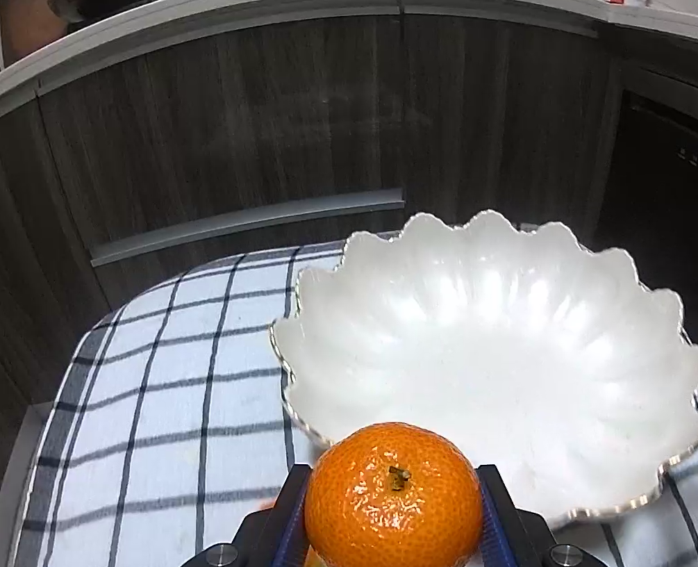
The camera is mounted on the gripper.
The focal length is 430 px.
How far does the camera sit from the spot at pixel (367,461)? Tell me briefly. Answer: About 9.1 cm.
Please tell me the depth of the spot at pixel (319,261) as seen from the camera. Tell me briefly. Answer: 44.5 cm or so.
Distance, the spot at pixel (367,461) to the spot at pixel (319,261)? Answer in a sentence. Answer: My estimate is 36.1 cm.
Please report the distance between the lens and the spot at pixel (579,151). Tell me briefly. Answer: About 72.5 cm.
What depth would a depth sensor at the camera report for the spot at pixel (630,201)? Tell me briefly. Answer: Approximately 65.5 cm.
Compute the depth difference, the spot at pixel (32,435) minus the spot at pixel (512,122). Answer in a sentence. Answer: My estimate is 14.5 cm.
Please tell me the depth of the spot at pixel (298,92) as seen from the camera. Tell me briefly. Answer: 62.2 cm from the camera.
